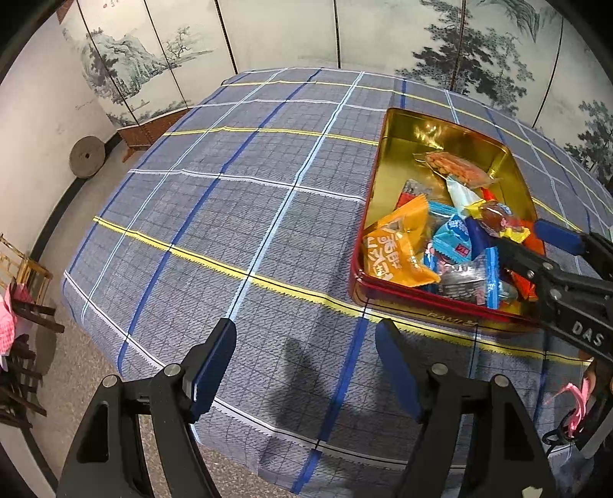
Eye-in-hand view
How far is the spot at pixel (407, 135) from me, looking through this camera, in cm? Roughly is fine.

It's 26 centimeters away.

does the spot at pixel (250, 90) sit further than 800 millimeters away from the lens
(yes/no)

no

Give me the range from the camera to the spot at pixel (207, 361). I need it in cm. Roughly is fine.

Roughly 8 centimeters from the viewpoint.

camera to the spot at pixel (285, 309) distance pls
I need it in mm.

Roughly 183 millimeters.

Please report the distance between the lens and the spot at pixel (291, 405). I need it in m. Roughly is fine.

Around 0.15 meters.

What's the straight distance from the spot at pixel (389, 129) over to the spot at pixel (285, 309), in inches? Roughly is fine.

My estimate is 10 inches.

